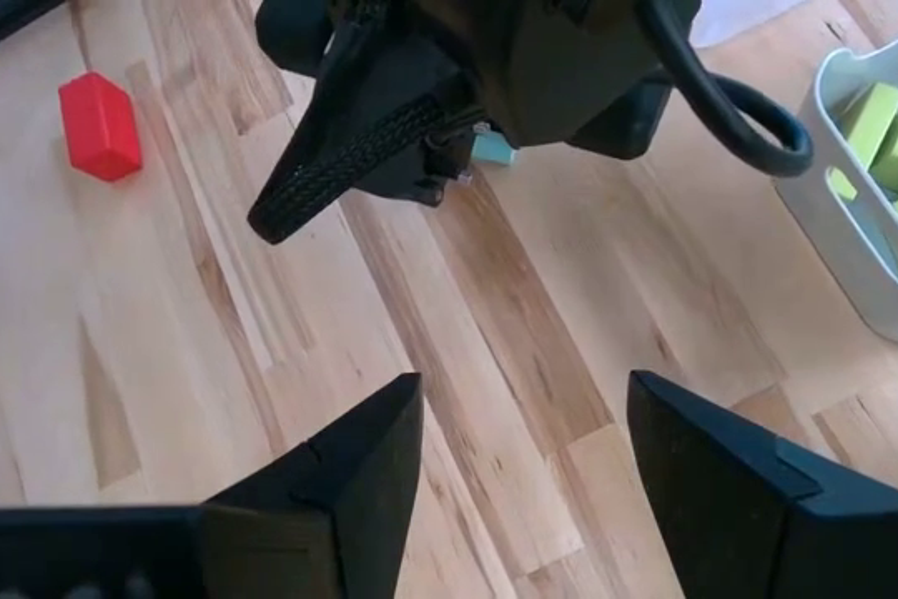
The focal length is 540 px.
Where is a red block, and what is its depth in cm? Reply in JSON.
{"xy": [95, 102], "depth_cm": 34.9}
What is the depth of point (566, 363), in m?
0.299
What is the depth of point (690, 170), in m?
0.305
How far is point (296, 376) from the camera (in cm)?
32.5
